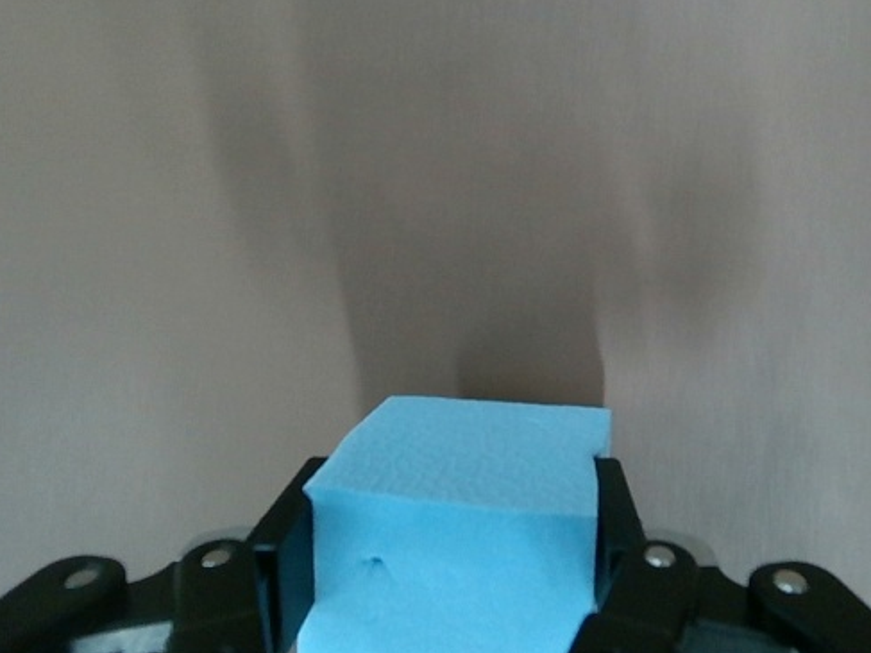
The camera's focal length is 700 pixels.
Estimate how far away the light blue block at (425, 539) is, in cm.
13.3
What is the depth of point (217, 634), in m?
0.09
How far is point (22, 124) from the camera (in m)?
0.21
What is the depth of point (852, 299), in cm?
17.1
